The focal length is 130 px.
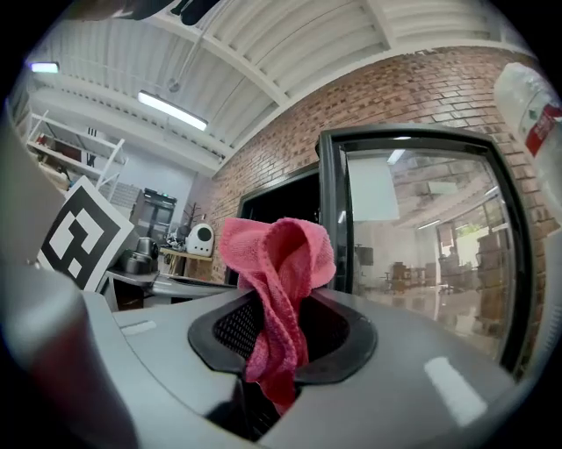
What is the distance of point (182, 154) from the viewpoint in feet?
6.91

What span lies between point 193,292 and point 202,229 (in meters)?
1.68

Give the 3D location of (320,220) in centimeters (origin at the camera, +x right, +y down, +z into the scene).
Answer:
(4.7, -0.2, 16.1)

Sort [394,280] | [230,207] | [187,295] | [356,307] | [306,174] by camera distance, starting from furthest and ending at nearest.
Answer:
[230,207] > [306,174] > [394,280] > [187,295] > [356,307]

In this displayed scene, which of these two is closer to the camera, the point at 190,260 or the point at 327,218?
the point at 327,218

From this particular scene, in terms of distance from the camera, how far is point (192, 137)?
83.35 inches

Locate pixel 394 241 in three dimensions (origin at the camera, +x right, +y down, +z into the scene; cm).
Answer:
(14.6, 2.6, 14.3)

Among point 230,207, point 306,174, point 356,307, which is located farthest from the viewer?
point 230,207

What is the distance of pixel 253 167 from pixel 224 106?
1.35 m

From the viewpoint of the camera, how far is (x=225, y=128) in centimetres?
198.8

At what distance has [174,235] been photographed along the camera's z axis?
1.34m

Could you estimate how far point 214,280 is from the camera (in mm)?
1345

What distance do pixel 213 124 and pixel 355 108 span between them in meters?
2.32

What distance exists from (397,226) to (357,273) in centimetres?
8.3

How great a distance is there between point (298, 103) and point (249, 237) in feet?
5.56

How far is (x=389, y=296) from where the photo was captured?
4.96 inches

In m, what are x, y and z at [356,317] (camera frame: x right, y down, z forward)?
(0.033, 0.043, 0.048)

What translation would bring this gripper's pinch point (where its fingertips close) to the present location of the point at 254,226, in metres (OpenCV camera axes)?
(-0.017, -0.049, 0.004)

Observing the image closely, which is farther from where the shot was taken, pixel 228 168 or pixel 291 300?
pixel 228 168

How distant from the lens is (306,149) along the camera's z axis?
0.87 metres

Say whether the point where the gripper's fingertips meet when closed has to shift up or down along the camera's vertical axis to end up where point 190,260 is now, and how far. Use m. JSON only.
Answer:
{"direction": "down", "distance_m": 0.740}

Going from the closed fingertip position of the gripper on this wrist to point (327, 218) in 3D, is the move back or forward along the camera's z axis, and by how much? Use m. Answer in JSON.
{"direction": "forward", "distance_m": 0.048}

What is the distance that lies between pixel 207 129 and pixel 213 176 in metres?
1.04

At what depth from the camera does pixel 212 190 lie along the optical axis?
7.748ft

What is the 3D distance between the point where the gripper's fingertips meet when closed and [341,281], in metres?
0.08

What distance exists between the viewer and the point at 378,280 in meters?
0.14

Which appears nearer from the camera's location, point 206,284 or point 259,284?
point 259,284
